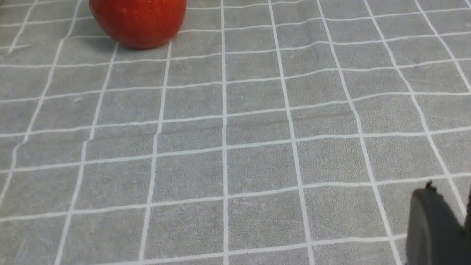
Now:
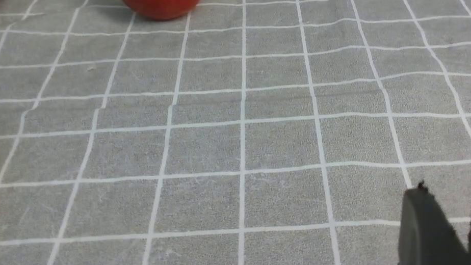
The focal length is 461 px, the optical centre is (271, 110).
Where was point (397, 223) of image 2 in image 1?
[368, 239]
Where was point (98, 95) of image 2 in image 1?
[85, 127]
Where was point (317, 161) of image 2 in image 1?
[295, 183]
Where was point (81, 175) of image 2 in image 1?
[73, 207]
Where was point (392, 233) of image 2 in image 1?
[364, 249]
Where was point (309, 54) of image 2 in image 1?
[286, 78]
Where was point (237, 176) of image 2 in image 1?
[220, 201]
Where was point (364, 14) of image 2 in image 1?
[336, 36]
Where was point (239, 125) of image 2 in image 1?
[221, 151]
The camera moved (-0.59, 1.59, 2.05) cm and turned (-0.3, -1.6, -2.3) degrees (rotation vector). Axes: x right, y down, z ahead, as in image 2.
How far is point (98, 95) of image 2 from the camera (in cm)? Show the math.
Match in image 1: (85, 127)
Lens distortion: small
Corrected for the turn = (85, 127) rotated by (0.3, 1.6, 2.3) degrees = (99, 117)
Disparity in y = 117 - 95 = 22 px
Pixels from centre = 117 - 110 = 7 px
Depth = (focal length · move down - pixels from centre · move ahead) / disparity = (461 · 1.59 - 7 · 2.05) / 22 = (732.99 - 14.35) / 22 = 718.64 / 22 = 32.7 cm
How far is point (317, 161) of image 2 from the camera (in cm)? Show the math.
Match in image 1: (295, 183)
Lens distortion: small
Corrected for the turn = (295, 183) rotated by (0.3, 1.6, 2.3) degrees = (305, 182)
Disparity in y = 182 - 161 = 21 px
Pixels from centre = 182 - 110 = 72 px
Depth = (focal length · move down - pixels from centre · move ahead) / disparity = (461 · 1.59 - 72 · 2.05) / 21 = (732.99 - 147.6) / 21 = 585.39 / 21 = 27.9 cm
